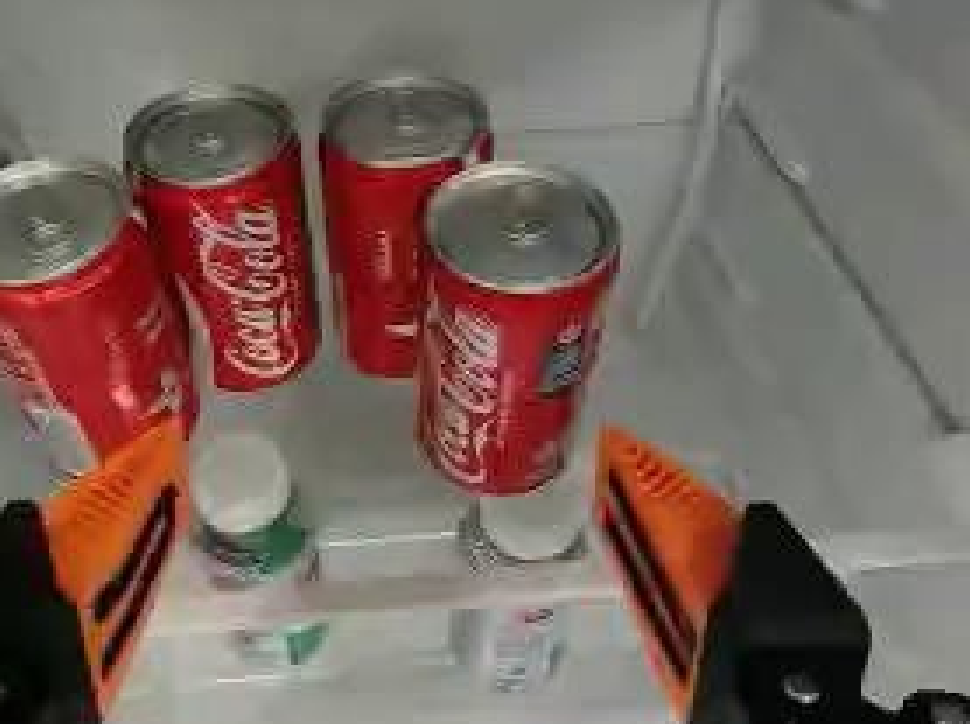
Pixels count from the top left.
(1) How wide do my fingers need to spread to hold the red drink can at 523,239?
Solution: about 4.9 centimetres
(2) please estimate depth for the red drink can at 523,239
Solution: about 23.0 centimetres
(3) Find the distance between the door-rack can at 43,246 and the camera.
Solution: about 23.4 centimetres
